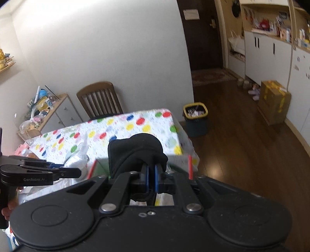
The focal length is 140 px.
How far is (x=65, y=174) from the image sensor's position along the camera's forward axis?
7.63 inches

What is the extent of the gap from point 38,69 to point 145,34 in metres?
1.19

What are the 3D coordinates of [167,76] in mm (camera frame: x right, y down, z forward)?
(145, -529, 1291)

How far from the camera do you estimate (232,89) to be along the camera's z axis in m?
2.04

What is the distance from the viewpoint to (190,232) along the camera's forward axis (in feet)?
0.14

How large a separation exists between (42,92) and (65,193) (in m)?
1.67

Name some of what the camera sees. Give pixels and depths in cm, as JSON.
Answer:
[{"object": "desk", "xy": [126, 132], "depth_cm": 64.4}, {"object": "chair", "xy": [99, 102], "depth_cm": 142.4}, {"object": "black pouch", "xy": [134, 151], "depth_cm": 14.2}]

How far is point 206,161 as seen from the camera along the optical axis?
1.26 metres

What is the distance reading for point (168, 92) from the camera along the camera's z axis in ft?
4.61

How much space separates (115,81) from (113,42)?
0.39 meters

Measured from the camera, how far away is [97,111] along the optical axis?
148.6 centimetres

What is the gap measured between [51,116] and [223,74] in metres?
2.89

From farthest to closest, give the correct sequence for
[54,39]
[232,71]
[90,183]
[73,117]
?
[232,71] > [73,117] > [54,39] > [90,183]

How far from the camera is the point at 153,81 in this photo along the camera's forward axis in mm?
1325

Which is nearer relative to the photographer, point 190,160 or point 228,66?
point 190,160

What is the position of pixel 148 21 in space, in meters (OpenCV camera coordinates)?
(-0.032, -0.919, 0.945)

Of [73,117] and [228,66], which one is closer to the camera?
[73,117]

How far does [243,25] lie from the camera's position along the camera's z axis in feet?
4.72
